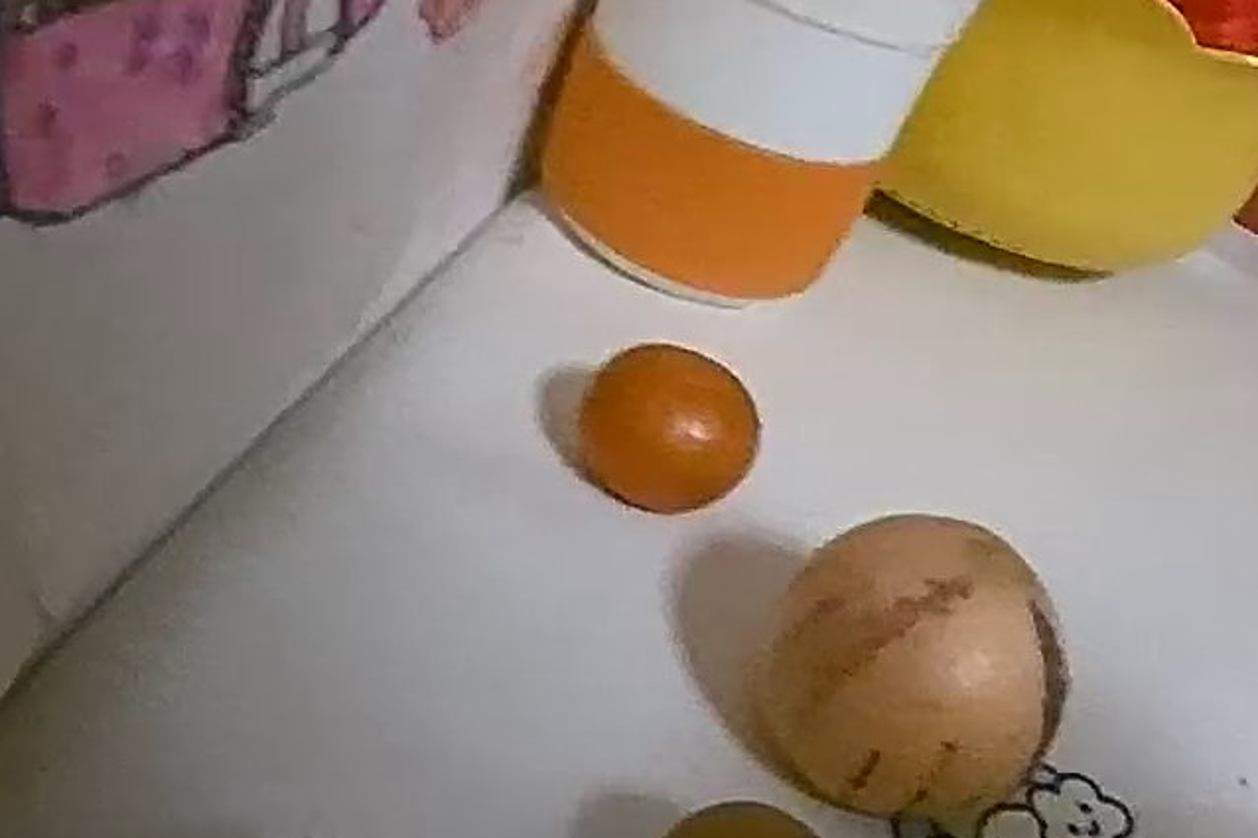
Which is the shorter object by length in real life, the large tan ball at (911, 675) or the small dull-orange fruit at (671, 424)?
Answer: small dull-orange fruit
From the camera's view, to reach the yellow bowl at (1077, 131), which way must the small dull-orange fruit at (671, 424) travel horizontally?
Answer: right
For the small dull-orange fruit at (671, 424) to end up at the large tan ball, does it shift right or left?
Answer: right
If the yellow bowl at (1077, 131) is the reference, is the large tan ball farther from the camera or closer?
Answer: closer
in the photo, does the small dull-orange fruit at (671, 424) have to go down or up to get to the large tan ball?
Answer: down
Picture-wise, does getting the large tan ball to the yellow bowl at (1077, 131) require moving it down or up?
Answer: up
